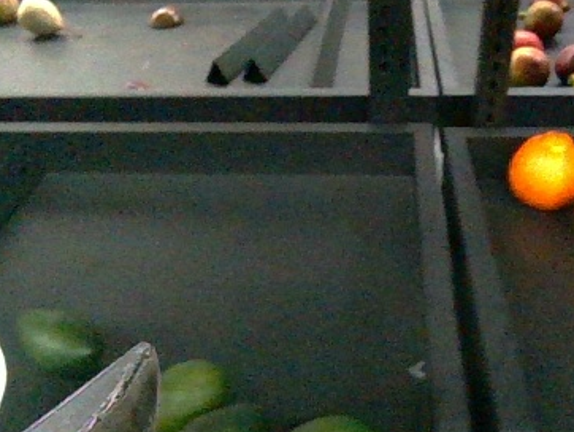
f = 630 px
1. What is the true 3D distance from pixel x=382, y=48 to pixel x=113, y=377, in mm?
756
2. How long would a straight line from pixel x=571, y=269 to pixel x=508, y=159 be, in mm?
197
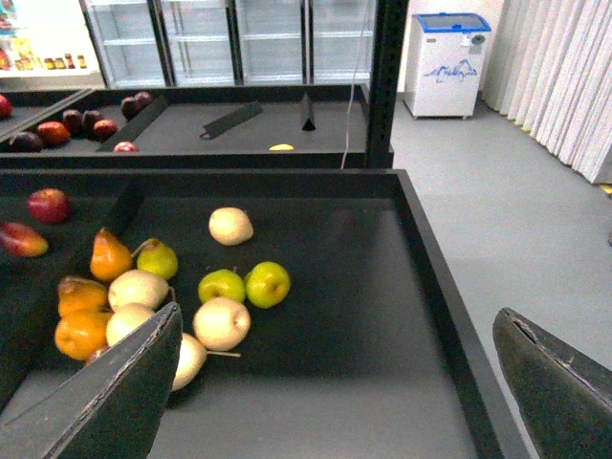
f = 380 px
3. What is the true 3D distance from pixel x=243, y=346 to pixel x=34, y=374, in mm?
312
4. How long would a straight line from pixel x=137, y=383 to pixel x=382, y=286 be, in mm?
644
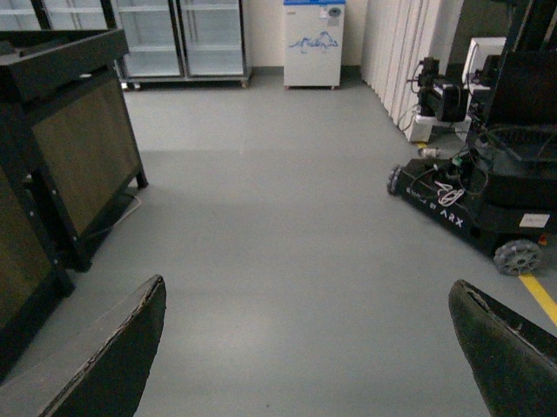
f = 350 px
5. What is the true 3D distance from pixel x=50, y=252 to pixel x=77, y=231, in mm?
129
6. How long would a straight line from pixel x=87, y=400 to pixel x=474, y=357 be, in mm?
90
